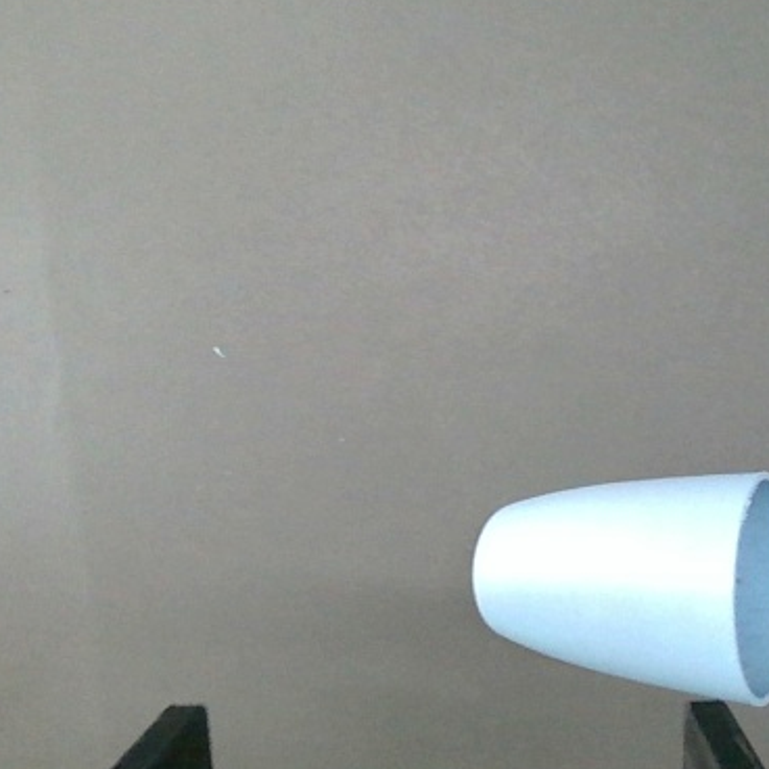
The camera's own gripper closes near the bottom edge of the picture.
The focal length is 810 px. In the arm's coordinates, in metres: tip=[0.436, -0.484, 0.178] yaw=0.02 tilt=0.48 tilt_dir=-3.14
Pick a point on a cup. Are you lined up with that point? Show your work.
Cup: pixel (655, 581)
Where the gripper would land: (631, 614)
Error right in the image ≈ 0.008 m
Error up in the image ≈ 0.012 m
Image right, in the arm's axes = (cos(yaw), sin(yaw)) = (cos(0.02), sin(0.02)) = (1.000, 0.020)
Image up, in the arm's axes = (-sin(yaw), cos(yaw)) = (-0.020, 1.000)
Move = error right × image right + error up × image up = 0.008 × (1.000, 0.020) + 0.012 × (-0.020, 1.000) = (0.008, 0.012) m
Target = tip + move = (0.436, -0.484) + (0.008, 0.012) = (0.444, -0.472) m
Length of the move = √(0.008² + 0.012²) = 0.014 m
Lined up (within 0.02 m)? 0.014 < 0.02, so yes
